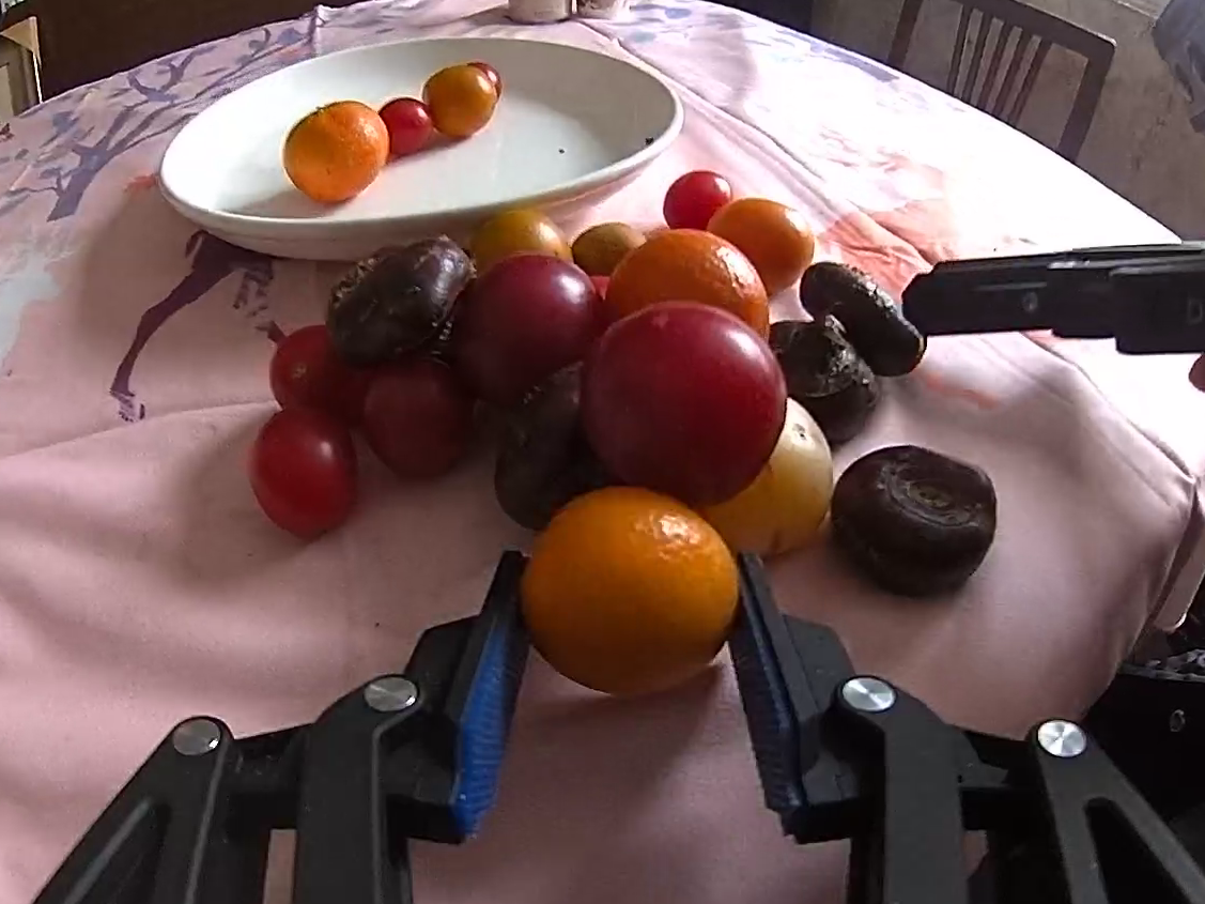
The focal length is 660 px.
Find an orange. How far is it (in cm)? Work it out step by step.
Position in the image: (627, 581)
Edge pixels: (530, 558), (728, 627)
Span in pixels = √((728 - 530)² + (627 - 558)²) = 210 px
Physical span ≈ 3.4 cm
Distance from the camera = focal length · physical span / span in pixels = 660 · 3.4 / 210 = 10.7 cm
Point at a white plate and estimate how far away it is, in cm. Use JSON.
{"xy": [580, 117], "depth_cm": 34.1}
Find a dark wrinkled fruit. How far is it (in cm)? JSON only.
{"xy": [912, 514], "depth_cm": 13.6}
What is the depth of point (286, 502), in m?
0.14
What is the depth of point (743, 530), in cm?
13.9
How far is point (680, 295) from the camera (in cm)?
15.5
